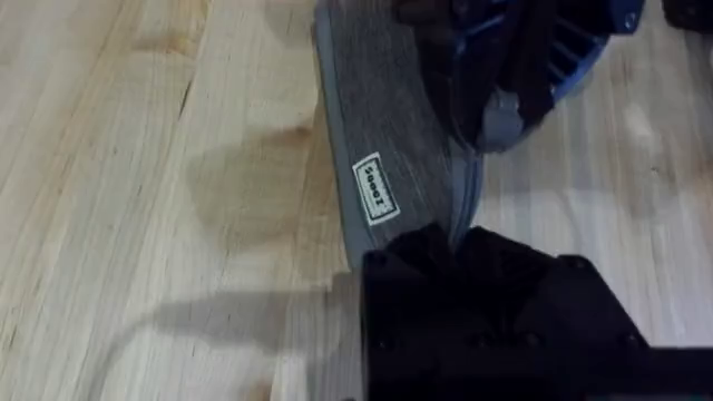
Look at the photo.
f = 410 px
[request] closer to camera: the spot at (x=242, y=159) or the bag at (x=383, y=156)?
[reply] The bag at (x=383, y=156)
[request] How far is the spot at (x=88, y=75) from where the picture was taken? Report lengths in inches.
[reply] 11.0 inches
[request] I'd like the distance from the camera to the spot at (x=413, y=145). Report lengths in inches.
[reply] 8.0 inches
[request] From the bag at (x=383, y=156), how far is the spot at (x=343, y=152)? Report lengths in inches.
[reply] 1.5 inches
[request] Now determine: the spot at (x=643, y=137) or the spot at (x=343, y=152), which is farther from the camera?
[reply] The spot at (x=643, y=137)
